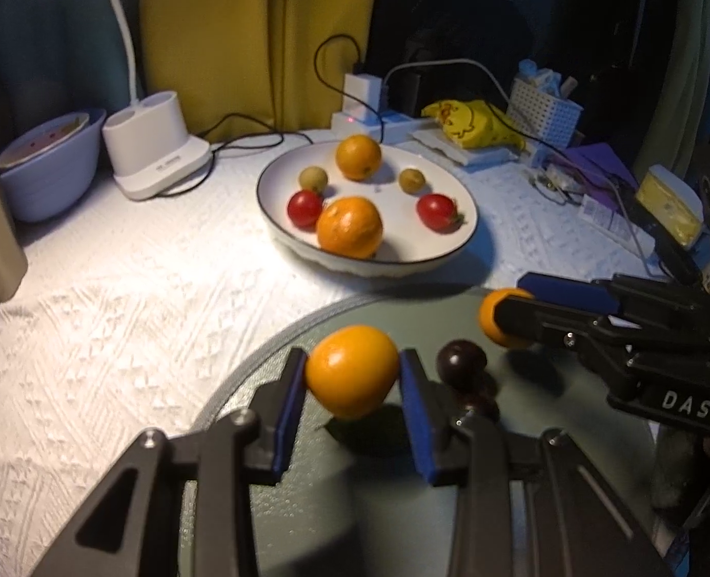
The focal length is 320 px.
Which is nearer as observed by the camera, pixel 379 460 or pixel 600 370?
pixel 600 370

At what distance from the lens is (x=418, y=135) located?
37.2cm

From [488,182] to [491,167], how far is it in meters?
0.05

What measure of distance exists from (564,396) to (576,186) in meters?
0.33

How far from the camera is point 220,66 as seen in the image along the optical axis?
26.1 cm

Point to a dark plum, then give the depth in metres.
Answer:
(461, 358), 0.147 metres

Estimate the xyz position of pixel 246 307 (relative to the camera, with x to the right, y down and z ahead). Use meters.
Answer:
(-0.067, 0.012, 0.185)

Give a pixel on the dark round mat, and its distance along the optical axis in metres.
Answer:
(575, 415), 0.152 metres

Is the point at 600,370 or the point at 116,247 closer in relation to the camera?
the point at 600,370

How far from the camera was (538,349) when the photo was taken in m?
0.18

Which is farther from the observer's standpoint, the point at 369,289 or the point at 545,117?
the point at 545,117

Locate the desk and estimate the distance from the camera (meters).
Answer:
[97,318], 0.156 meters

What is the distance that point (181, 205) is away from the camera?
243 millimetres

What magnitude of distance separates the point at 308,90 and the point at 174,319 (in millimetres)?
320

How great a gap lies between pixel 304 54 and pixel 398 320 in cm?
32.4

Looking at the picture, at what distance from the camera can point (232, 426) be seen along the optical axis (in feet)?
0.24

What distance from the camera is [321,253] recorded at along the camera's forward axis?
18.4 centimetres

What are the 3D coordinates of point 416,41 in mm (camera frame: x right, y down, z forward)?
(98, -389, 376)

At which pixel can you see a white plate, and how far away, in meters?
(464, 236), 0.219 meters

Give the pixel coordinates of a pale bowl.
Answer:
[54, 175]

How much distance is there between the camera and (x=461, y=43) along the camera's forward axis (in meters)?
0.41

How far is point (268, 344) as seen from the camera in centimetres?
16.9
